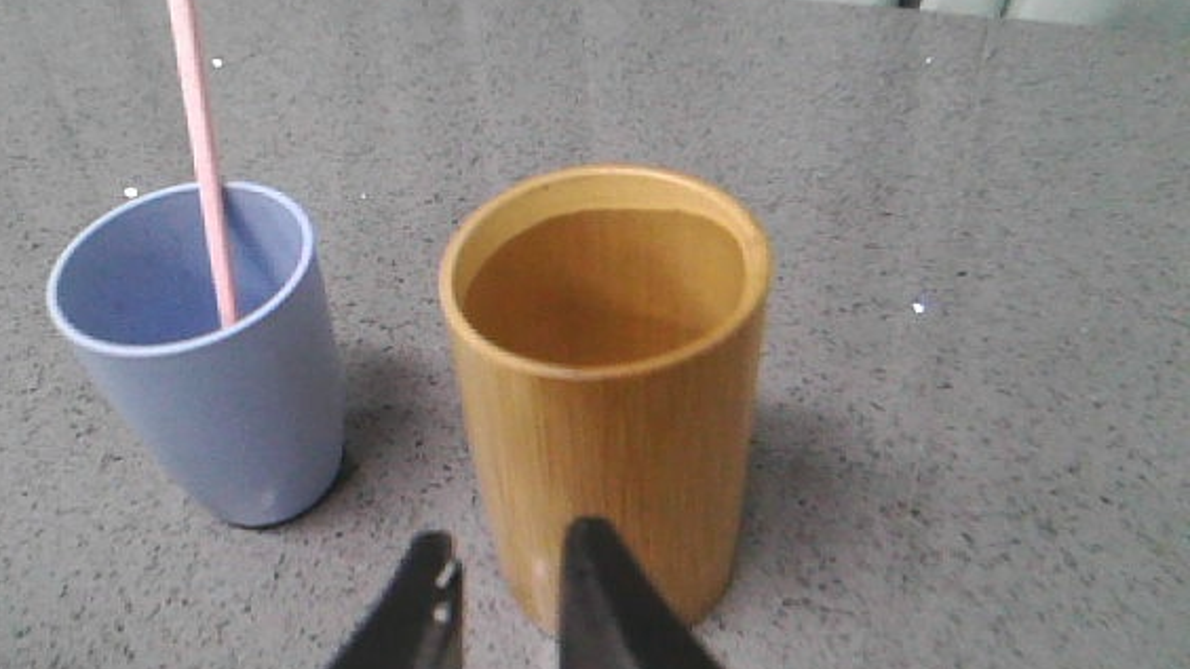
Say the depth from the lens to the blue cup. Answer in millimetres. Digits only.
305
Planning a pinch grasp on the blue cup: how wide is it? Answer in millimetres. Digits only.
71
